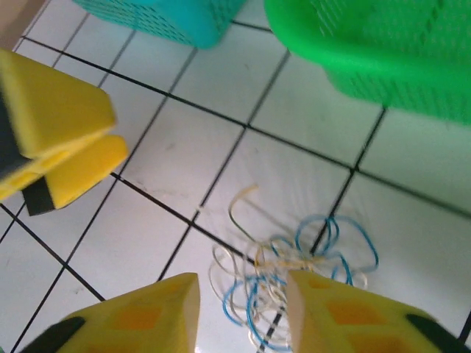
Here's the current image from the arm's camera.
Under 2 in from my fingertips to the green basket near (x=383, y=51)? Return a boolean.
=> False
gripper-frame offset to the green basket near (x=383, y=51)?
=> Right 2.7 in, up 2.6 in and forward 3.3 in
